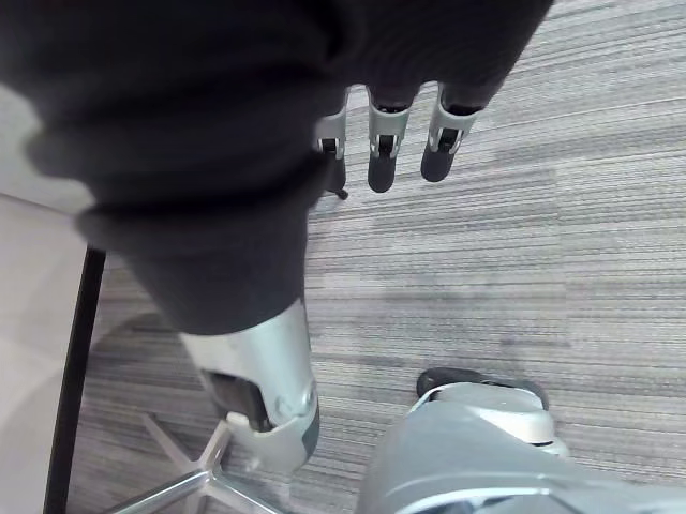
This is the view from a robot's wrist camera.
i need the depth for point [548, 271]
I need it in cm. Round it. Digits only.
50
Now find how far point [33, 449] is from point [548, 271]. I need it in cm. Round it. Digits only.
113
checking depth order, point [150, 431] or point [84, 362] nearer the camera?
point [150, 431]
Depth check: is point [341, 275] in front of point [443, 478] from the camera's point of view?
No
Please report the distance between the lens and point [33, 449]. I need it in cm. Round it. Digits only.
73
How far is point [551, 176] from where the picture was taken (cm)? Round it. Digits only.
53
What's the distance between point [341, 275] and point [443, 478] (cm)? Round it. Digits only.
50
